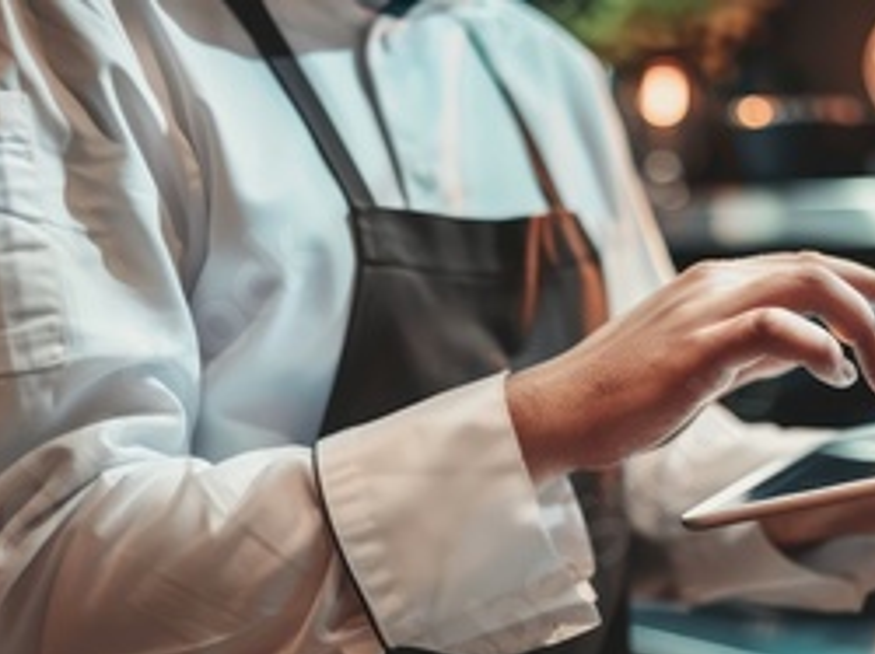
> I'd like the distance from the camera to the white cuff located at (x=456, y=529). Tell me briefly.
The estimated depth of the white cuff located at (x=456, y=529) from the camera is 39.5 inches.
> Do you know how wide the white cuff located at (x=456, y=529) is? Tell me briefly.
The width of the white cuff located at (x=456, y=529) is 4.4 inches.
